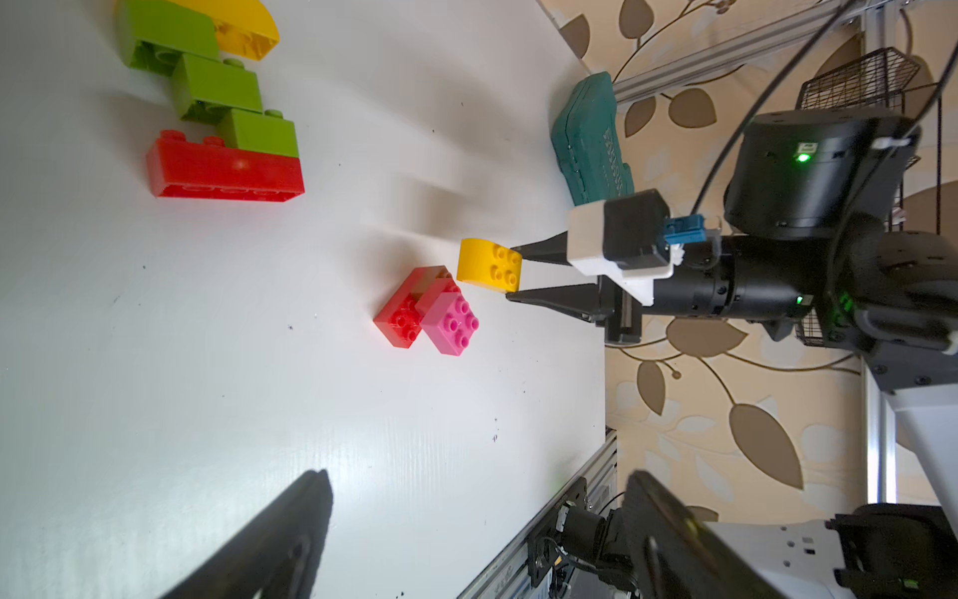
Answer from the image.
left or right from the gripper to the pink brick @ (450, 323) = Left.
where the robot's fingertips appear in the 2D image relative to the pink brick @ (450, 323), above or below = Below.
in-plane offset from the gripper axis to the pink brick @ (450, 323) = Left by 2.1 cm / down by 4.6 cm.
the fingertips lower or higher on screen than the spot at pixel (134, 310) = Lower.
